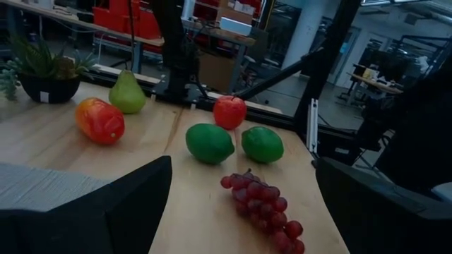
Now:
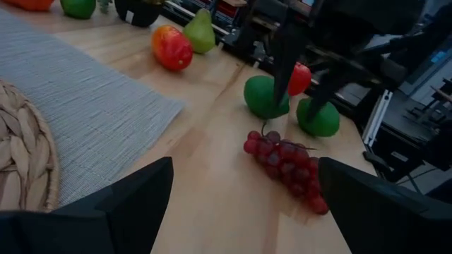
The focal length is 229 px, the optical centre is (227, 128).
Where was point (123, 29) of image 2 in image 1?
[41, 112]
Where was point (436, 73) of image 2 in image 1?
[347, 60]
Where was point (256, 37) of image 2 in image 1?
[185, 80]
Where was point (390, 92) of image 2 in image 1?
[316, 100]
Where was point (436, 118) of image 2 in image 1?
[359, 97]
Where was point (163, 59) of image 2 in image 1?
[93, 137]
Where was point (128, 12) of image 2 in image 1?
[42, 92]
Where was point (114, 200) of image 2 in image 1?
on the gripper
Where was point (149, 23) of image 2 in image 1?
[70, 96]
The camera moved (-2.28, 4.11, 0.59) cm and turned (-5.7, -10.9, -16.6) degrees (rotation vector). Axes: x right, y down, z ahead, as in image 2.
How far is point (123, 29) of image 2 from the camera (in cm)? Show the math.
Same point in image 1: (41, 112)
Lens distortion: small
Without the rotation = (41, 112) rotated by (5.7, 10.9, 16.6) degrees = (114, 51)
Disparity in y = 51 - 29 = 22 px
Pixels from centre = 51 - 128 = -77 px
Depth = (focal length × move down - pixels from centre × move ahead) / disparity = (229 × 4.11 - (-77) × 0.59) / 22 = (941.19 - (-45.43)) / 22 = 986.62 / 22 = 44.8 cm
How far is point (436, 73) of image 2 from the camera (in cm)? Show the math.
Same point in image 1: (347, 60)
Lens distortion: small
Without the rotation = (347, 60) rotated by (5.7, 10.9, 16.6) degrees = (436, 74)
Disparity in y = 74 - 73 = 1 px, too small to triangulate
Depth by eye ≈ 422.8 cm
